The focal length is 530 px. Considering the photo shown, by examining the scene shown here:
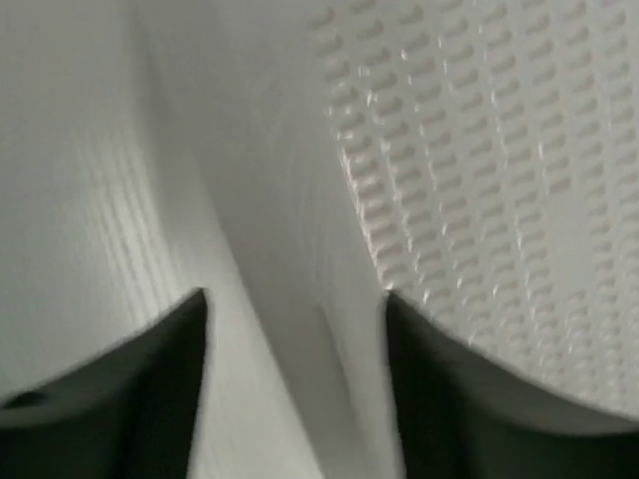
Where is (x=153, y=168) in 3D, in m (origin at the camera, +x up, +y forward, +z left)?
(0.026, 0.198, 0.062)

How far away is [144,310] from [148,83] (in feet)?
0.284

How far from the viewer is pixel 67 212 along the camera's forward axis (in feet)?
0.637

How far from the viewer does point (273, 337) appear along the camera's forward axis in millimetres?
224

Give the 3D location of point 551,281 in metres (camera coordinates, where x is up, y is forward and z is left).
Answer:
(-0.020, 0.249, -0.107)

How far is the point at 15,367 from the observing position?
20.2 centimetres

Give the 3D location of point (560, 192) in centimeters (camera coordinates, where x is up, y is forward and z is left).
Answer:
(2.0, 23.5, -10.4)

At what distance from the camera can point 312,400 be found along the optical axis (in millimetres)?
236

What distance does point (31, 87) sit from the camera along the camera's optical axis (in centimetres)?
18.3

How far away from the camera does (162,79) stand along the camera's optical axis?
192 mm

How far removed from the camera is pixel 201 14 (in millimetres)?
191

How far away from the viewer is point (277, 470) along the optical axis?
0.240 metres

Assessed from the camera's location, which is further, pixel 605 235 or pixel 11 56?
pixel 605 235

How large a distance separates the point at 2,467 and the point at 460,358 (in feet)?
0.238

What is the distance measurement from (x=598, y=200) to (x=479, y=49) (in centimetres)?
8.8

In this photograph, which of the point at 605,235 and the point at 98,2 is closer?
the point at 98,2

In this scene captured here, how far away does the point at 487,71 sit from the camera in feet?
0.701

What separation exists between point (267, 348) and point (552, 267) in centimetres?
13.5

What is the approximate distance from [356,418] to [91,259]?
13.6 centimetres

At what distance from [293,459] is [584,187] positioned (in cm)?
17.8
